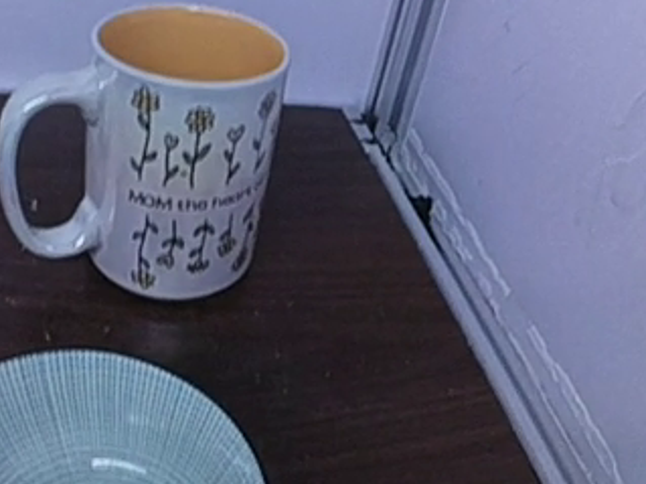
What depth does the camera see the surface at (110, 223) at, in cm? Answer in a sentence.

The camera sees the surface at (110, 223) at a depth of 29.7 cm.

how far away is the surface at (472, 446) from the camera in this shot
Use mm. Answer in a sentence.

The estimated depth of the surface at (472, 446) from the camera is 295 mm.

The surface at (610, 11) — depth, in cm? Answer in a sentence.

The distance between the lens and the surface at (610, 11) is 32.9 cm.

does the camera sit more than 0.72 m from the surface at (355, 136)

Nope.

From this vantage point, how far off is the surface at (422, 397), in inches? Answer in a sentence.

The camera is separated from the surface at (422, 397) by 12.2 in.

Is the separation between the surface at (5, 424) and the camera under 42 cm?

Yep.

